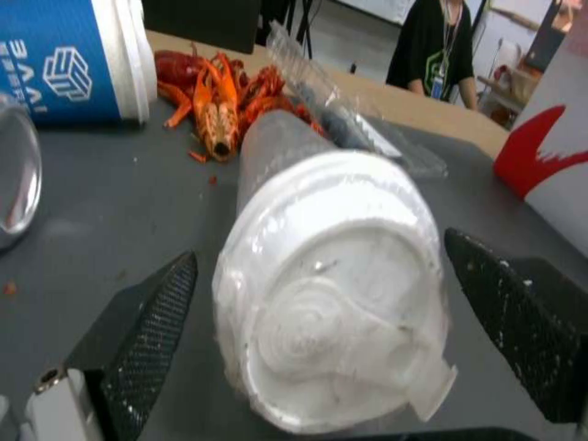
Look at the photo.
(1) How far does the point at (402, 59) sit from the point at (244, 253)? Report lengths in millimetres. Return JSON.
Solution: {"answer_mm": 1971}
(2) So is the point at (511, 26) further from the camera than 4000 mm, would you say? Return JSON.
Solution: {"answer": false}
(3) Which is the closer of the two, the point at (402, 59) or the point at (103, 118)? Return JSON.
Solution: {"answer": "point at (103, 118)"}
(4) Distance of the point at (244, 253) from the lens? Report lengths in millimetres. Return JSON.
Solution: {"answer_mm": 89}
